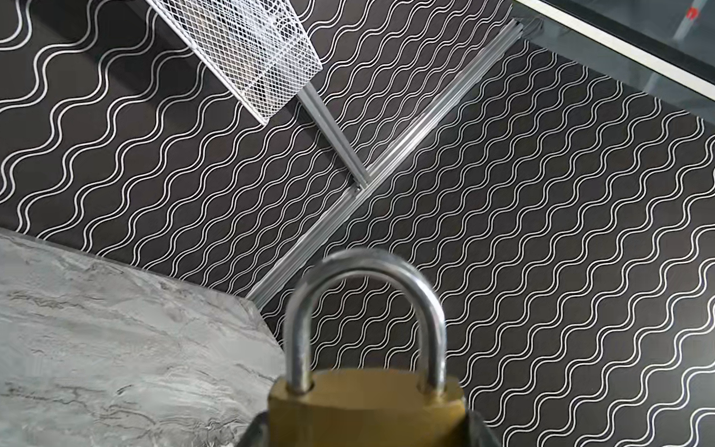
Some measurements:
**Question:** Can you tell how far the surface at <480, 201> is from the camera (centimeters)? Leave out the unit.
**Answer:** 80.2

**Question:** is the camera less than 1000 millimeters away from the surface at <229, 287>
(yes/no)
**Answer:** yes

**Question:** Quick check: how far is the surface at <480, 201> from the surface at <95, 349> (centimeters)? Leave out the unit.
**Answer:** 72.3

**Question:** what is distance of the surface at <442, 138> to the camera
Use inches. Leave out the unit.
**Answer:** 35.5

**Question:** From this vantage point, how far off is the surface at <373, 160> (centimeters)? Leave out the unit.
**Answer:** 90.6

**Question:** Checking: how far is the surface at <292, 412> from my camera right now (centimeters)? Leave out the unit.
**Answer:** 7.9

